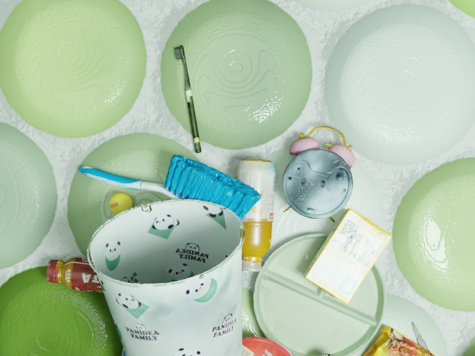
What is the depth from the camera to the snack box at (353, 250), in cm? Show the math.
Edge pixels: (370, 221), (325, 291)
Real size across the line of sight ≈ 14.1 cm
Apparent size = sqrt((370 - 325)^2 + (291 - 221)^2) = 83 px
Focal length ≈ 600 px
Depth = focal length * real size / apparent size = 600 * 14.1 / 83 = 101.9 cm
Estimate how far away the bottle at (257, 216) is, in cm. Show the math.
Edge pixels: (255, 159), (255, 271)
Real size across the line of sight ≈ 19.1 cm
Apparent size = 271 - 159 = 112 px
Depth = focal length * real size / apparent size = 600 * 19.1 / 112 = 102.3 cm
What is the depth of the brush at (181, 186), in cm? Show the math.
Edge pixels: (80, 165), (249, 210)
Real size across the line of sight ≈ 29.2 cm
Apparent size = sqrt((249 - 80)^2 + (210 - 165)^2) = 175 px
Depth = focal length * real size / apparent size = 600 * 29.2 / 175 = 100.1 cm
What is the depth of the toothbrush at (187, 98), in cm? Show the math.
Edge pixels: (178, 45), (199, 153)
Real size across the line of sight ≈ 19.0 cm
Apparent size = sqrt((199 - 178)^2 + (153 - 45)^2) = 110 px
Depth = focal length * real size / apparent size = 600 * 19.0 / 110 = 103.6 cm
